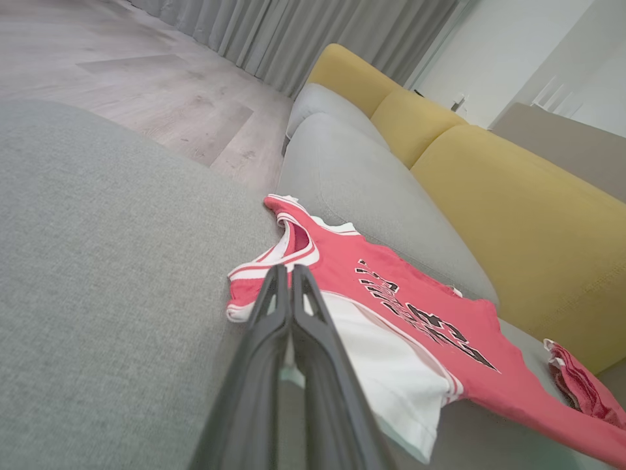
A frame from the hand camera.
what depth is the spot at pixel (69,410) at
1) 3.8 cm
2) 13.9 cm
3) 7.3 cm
2)
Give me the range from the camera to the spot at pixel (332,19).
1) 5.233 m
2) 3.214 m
2)
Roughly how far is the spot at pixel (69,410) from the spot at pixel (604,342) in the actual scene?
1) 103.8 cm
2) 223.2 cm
1)
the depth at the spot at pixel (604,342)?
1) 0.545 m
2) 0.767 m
2)
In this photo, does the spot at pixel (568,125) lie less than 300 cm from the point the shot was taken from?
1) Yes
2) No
1)
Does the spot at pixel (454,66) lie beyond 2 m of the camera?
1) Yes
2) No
1)
